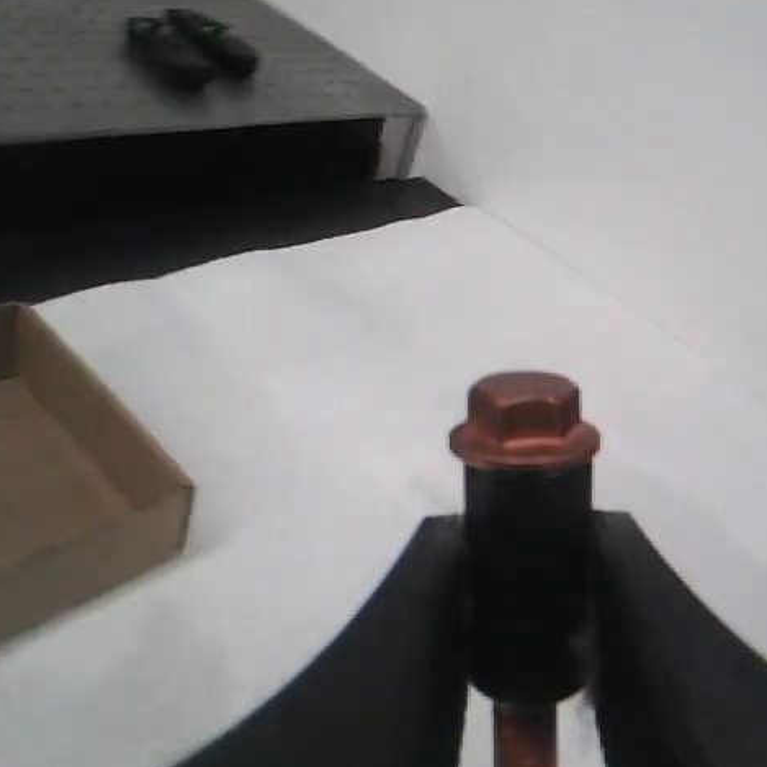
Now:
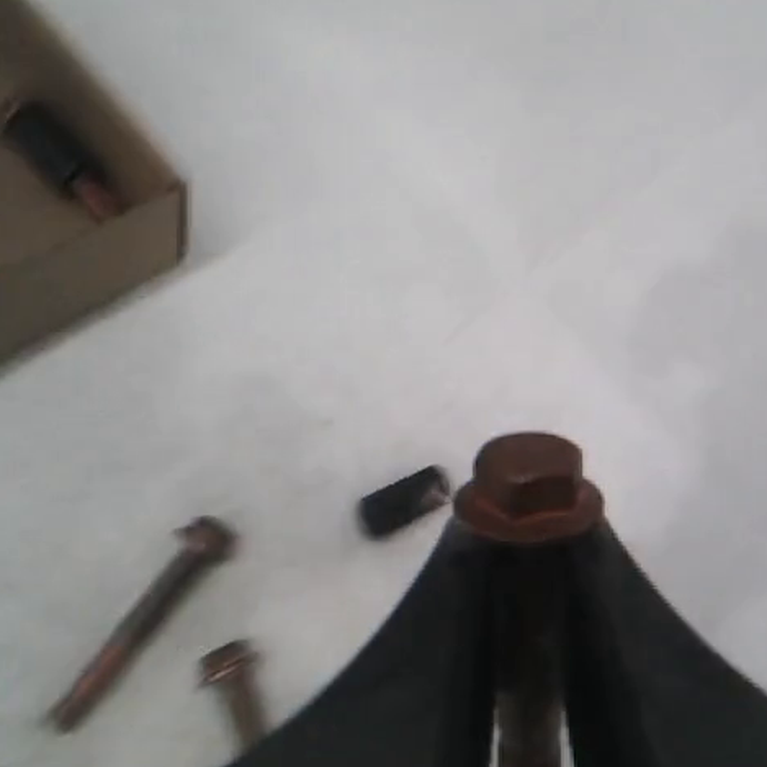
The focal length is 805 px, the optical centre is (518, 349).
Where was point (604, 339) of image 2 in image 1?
hidden
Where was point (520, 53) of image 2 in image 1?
[524, 338]
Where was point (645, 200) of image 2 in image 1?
[636, 451]
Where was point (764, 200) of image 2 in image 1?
[741, 451]
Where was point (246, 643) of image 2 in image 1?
out of view
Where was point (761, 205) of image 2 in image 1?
[739, 455]
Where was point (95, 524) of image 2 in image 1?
[163, 734]
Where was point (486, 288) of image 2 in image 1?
hidden
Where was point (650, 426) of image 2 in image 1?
hidden
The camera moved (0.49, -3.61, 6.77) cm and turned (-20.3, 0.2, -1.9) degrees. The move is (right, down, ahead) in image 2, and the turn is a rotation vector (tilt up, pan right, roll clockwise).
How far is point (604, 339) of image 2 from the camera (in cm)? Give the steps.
Match in image 1: hidden, so can't triangulate
Depth ~ 43.3 cm
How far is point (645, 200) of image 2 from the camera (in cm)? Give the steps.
Match in image 1: (636, 451)
Lens distortion: small
Corrected for the turn = (636, 451) rotated by (20.3, -0.2, 1.9) degrees = (636, 166)
Disparity in y = 166 - 200 = -34 px
Pixels from centre = 166 - 349 = -183 px
Depth = (focal length * move down - pixels from centre * move ahead) / disparity = (805 * (-3.61) - (-183) * 6.77) / (-34) = (-2906.05 - (-1238.91)) / (-34) = -1667.14 / (-34) = 49.0 cm
